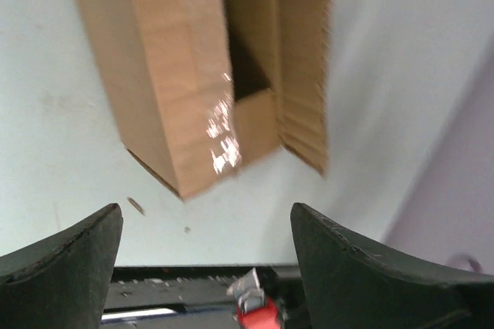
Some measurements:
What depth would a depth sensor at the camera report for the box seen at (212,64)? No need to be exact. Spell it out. Eighteen centimetres
